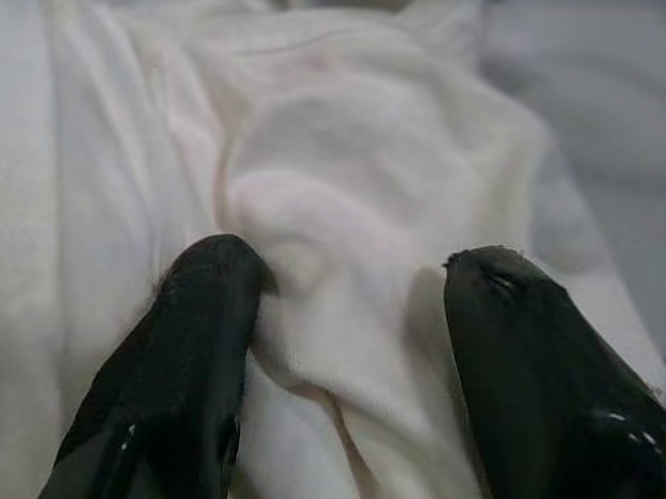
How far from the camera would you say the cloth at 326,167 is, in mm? 122 millimeters
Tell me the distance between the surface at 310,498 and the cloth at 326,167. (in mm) 68 millimeters
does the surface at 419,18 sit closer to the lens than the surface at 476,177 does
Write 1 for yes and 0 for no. 0
